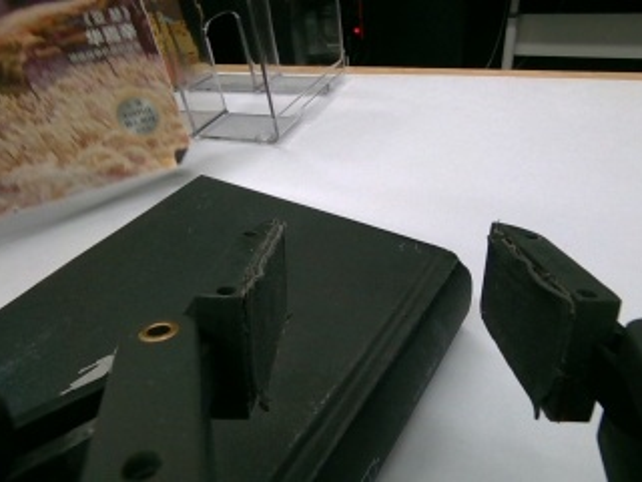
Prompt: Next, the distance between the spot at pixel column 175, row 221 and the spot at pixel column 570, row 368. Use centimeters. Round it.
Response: 18 centimeters

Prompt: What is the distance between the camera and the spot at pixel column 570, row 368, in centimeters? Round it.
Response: 7 centimeters

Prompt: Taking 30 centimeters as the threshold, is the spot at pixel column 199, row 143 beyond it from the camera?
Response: yep

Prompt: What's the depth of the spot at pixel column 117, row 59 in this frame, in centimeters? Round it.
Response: 26 centimeters

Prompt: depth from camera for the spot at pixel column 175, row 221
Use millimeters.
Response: 209 millimeters

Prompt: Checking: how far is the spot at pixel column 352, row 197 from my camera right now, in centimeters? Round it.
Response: 27 centimeters

